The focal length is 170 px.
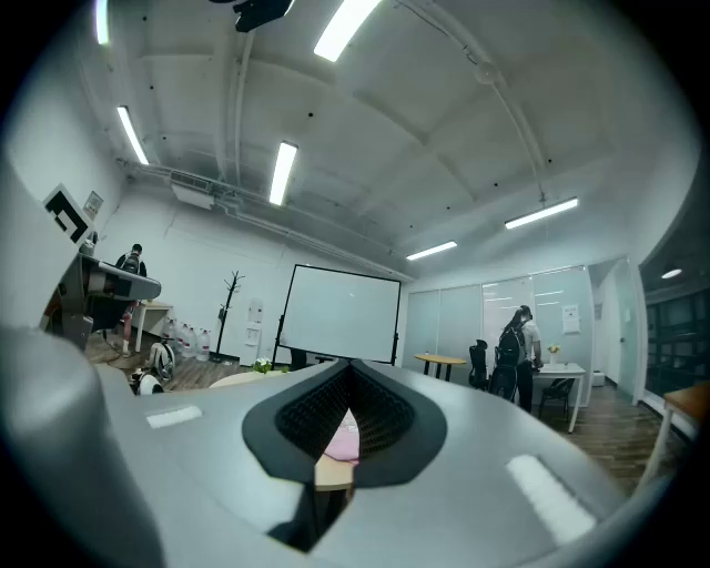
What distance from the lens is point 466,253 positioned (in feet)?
11.980

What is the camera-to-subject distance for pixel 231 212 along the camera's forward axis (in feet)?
9.145

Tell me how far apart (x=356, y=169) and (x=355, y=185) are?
0.410m

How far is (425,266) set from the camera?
468.5 centimetres

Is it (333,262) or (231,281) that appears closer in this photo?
(231,281)

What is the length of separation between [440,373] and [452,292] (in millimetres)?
1921

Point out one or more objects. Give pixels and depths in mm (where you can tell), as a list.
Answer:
- table (334,475)
- whiteboard (341,315): 1697 mm
- person (530,334)

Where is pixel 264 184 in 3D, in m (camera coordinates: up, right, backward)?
(2.008, -1.848, -3.074)

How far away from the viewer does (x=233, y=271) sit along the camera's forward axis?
9.802ft

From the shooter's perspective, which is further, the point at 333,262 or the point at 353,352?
the point at 333,262

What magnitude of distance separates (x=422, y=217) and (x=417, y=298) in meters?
2.277

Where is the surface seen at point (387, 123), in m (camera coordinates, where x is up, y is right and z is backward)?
(2.126, 0.498, -1.785)

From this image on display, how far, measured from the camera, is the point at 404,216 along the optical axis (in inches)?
145.07

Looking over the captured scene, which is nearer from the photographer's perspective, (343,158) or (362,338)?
(362,338)

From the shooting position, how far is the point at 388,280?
5.972ft

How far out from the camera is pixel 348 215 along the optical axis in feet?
13.114

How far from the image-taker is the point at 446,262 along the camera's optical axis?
411.0 cm

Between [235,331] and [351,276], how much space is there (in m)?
2.624
